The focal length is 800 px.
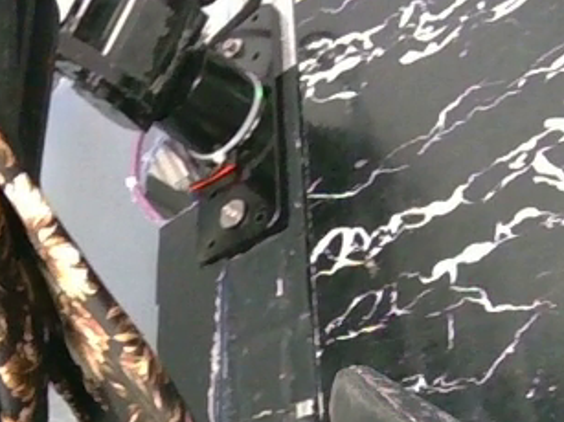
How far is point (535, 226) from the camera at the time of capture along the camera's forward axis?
1.183ft

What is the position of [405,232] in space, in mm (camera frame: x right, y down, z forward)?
(58, 11, 408)

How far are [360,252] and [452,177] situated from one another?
58 mm

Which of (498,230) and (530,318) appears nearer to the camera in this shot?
(530,318)

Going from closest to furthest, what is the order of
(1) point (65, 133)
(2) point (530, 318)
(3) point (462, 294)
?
1. (2) point (530, 318)
2. (3) point (462, 294)
3. (1) point (65, 133)

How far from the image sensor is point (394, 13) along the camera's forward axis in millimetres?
493

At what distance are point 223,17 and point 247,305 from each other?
254 millimetres

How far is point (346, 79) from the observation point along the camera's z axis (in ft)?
1.626

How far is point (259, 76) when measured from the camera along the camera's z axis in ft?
1.811

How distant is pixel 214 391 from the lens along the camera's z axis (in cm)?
44.7

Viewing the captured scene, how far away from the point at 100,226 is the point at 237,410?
253 mm

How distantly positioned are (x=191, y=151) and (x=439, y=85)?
0.166m

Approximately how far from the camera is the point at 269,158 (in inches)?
19.90

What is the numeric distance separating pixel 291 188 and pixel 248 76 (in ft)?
0.283

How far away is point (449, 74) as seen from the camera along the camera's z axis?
0.440m

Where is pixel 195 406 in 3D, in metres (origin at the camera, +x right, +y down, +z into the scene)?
(-0.050, 0.112, 0.449)

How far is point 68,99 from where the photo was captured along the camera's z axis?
0.791m

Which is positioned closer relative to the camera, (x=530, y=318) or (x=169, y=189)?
(x=530, y=318)

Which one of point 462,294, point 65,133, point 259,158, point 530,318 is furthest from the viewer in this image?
point 65,133

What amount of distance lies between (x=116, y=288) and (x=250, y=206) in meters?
0.133

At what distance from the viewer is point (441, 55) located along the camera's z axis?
0.449 meters

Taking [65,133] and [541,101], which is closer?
[541,101]

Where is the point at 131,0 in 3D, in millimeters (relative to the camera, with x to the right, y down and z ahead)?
(-84, -116, 443)
